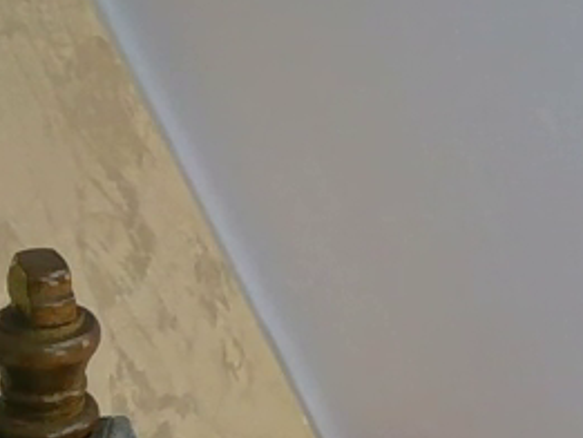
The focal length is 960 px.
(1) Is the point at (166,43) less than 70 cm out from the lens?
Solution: Nope.
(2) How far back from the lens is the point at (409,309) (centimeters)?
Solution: About 89.2 cm from the camera.
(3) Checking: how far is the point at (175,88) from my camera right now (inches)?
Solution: Approximately 33.2 in.
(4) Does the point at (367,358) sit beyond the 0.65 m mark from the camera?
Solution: Yep.
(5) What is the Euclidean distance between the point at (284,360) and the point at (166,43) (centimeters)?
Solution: Estimated: 33.2 cm.
